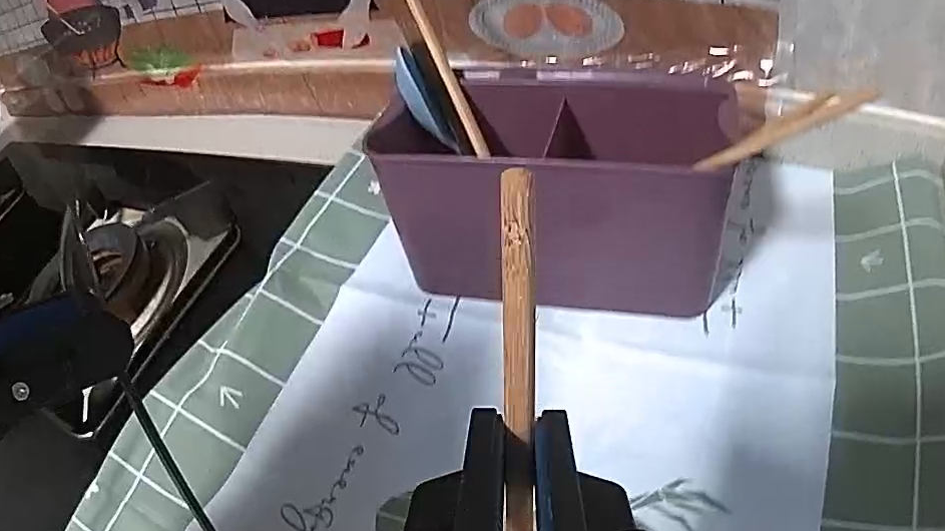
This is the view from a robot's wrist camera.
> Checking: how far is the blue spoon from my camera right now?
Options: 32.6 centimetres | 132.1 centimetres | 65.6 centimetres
32.6 centimetres
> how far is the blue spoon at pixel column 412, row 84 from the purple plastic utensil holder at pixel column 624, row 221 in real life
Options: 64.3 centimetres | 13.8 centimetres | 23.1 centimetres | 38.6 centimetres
13.8 centimetres
